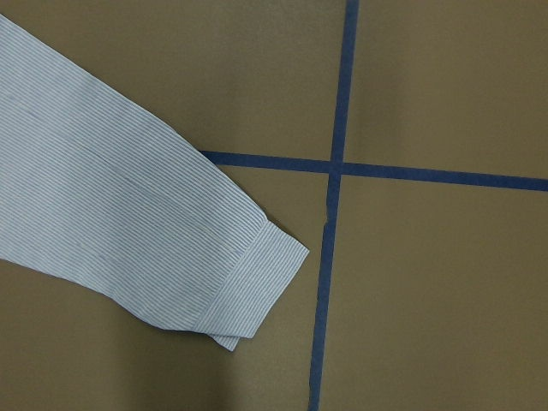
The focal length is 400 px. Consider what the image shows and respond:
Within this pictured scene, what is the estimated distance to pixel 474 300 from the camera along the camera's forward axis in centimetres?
32.8

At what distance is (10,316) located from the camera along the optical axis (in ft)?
1.05

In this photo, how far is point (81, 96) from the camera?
0.31m

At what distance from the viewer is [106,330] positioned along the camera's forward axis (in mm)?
324

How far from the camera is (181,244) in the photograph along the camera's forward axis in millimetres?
319

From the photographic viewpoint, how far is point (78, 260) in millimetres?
315

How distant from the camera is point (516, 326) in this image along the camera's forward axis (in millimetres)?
330

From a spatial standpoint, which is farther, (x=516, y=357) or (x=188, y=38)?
(x=516, y=357)

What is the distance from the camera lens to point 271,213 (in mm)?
320

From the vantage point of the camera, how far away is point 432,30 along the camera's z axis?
12.30 inches

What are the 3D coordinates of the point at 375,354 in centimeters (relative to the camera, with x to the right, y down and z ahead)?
(8.3, 12.5, 32.9)

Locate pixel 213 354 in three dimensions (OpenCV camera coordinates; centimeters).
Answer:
(-5.1, 12.5, 32.8)

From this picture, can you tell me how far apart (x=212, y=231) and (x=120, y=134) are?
0.10 m

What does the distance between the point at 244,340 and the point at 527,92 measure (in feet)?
1.00

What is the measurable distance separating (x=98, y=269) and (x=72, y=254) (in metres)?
0.02

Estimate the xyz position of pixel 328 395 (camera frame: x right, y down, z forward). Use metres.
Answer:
(0.044, 0.159, 0.330)

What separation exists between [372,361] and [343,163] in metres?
0.17

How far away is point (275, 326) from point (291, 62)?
8.42 inches

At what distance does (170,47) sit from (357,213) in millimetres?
197
